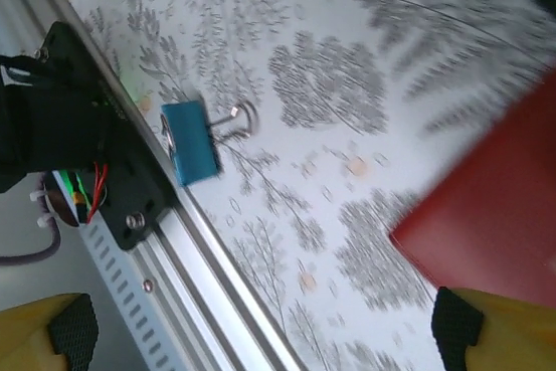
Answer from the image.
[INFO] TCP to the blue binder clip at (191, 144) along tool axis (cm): 16.0
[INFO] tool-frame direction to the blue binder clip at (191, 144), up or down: down
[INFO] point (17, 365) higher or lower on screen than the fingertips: lower
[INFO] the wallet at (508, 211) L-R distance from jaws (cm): right: 9.6
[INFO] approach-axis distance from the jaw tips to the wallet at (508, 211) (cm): 5.8
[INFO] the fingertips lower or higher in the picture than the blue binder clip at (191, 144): lower
